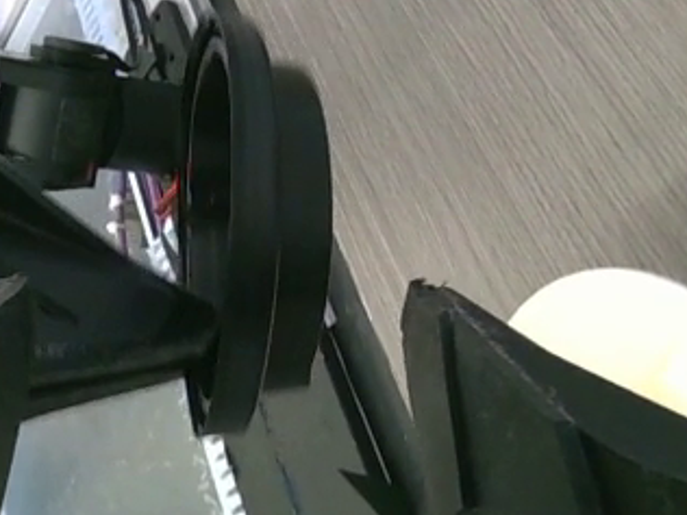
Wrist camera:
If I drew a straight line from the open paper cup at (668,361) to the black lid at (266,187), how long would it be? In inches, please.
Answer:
5.6 in
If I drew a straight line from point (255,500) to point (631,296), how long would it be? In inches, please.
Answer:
12.6 in
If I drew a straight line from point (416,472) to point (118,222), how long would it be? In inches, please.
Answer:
12.2 in
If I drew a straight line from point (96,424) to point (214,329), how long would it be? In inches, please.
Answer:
19.5 in
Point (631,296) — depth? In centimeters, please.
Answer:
24.9 cm
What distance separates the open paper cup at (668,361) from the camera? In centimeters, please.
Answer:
24.1 cm
